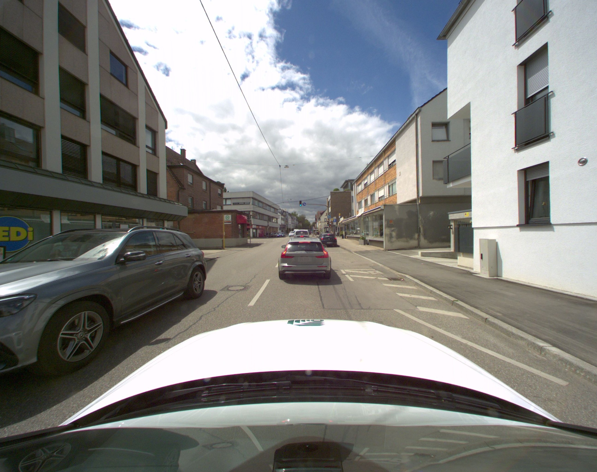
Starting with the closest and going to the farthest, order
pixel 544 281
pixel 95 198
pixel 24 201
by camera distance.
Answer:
pixel 544 281
pixel 24 201
pixel 95 198

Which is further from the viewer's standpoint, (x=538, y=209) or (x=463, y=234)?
(x=463, y=234)

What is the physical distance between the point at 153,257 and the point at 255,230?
203ft

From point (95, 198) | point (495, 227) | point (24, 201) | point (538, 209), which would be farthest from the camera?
point (95, 198)

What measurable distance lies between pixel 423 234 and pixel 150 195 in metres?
20.3

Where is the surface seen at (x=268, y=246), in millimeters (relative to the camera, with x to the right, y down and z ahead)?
(-4064, 1343, 26682)

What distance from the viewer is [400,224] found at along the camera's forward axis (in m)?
16.7

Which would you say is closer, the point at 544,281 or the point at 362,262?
the point at 544,281

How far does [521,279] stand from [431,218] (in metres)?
11.1

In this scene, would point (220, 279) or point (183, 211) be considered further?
point (183, 211)

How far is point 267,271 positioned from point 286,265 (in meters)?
2.61

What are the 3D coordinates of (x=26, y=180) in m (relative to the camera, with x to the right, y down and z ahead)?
(-9.75, -1.88, 7.87)

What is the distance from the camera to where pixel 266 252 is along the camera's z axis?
19.3 m

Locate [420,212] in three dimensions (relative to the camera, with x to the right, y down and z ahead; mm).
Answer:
(8831, -1607, 16683)

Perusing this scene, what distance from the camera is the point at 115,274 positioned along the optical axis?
127 inches

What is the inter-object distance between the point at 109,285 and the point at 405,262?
11.1 metres

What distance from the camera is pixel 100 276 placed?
311cm

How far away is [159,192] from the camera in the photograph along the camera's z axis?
16.5 metres

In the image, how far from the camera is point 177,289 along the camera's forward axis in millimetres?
4756

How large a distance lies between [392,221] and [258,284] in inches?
506

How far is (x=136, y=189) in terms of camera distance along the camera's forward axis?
1461 cm

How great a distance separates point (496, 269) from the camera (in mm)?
7159

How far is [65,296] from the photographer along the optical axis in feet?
9.16
